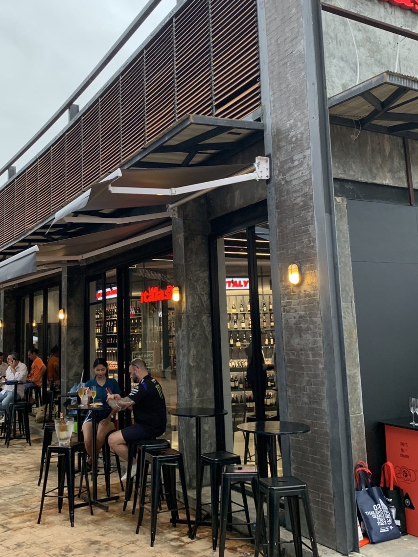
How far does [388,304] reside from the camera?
5.00 metres

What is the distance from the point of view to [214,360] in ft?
20.8

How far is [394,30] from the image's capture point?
506 centimetres

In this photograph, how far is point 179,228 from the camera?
20.8 ft

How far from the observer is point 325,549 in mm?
4126

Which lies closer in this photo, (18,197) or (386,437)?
(386,437)

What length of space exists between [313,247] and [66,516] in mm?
3616

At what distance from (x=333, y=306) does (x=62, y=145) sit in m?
8.40

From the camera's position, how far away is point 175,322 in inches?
255

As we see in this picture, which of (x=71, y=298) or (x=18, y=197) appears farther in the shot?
(x=18, y=197)

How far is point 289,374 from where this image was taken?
4.66 metres

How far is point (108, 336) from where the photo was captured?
385 inches

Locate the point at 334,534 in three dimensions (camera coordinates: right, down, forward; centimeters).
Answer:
(92, 187, 410)

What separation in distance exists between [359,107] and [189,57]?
2.69 m

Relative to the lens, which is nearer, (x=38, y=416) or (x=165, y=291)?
(x=165, y=291)

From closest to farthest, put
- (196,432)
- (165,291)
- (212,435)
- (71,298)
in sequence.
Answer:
(196,432), (212,435), (165,291), (71,298)

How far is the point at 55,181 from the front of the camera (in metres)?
11.2

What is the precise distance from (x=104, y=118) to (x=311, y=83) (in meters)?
5.46

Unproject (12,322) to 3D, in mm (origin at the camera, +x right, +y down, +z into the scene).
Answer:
(-5712, 1277, 15672)

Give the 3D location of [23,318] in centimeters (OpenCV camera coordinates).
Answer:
(-530, 113, 1542)

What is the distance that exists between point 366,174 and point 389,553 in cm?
308

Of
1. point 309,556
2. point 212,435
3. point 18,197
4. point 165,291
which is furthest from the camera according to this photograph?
point 18,197

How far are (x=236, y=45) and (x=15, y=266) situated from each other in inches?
167
